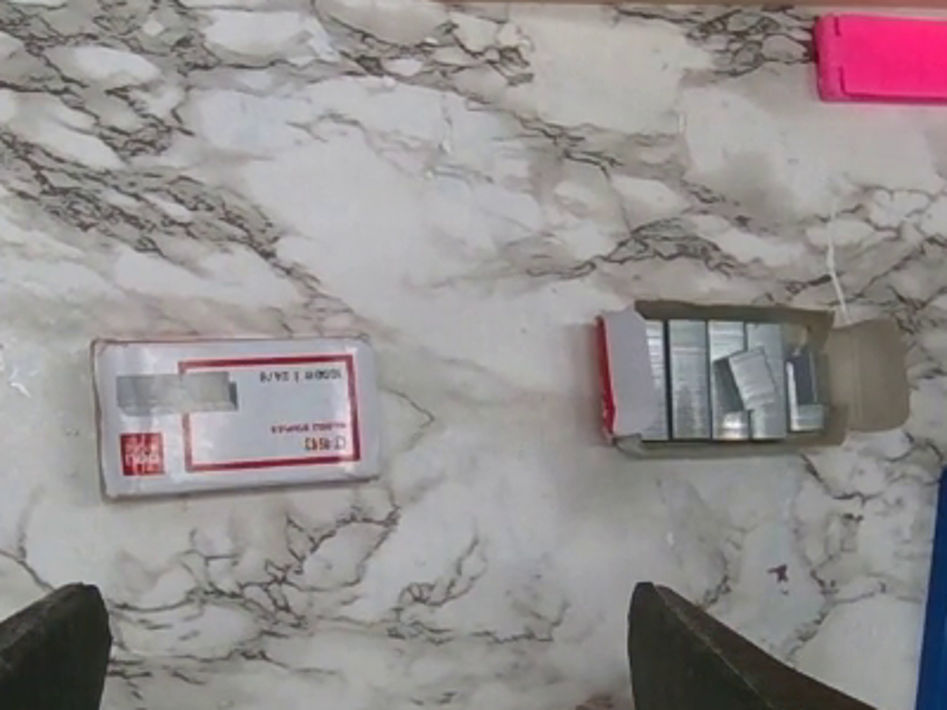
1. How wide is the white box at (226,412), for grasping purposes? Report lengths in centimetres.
It measures about 3.5 centimetres.
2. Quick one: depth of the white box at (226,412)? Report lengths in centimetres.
It's roughly 24.9 centimetres from the lens.
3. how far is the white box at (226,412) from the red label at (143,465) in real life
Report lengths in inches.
About 0.9 inches, straight-line.
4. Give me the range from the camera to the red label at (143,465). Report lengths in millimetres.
243 millimetres, roughly.
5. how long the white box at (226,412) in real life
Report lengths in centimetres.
Around 6.6 centimetres, longest side.
